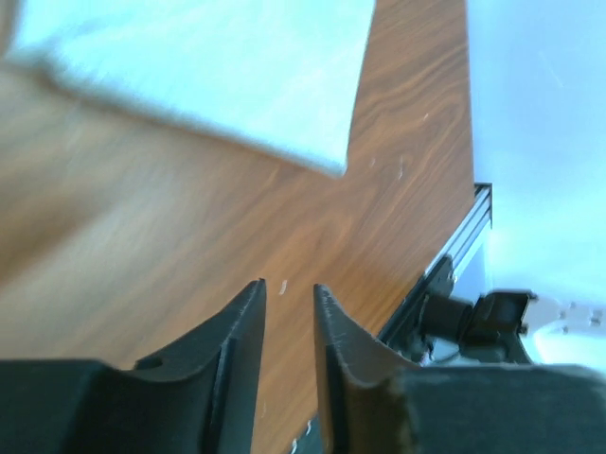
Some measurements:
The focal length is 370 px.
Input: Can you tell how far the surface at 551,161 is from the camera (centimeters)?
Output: 59.2 centimeters
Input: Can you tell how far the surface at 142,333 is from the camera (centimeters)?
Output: 22.8 centimeters
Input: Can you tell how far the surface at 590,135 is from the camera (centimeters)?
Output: 54.0 centimeters
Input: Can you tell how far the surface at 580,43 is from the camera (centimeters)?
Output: 49.0 centimeters
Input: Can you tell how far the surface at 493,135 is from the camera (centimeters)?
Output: 62.6 centimeters
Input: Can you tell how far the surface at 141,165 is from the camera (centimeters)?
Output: 21.0 centimeters
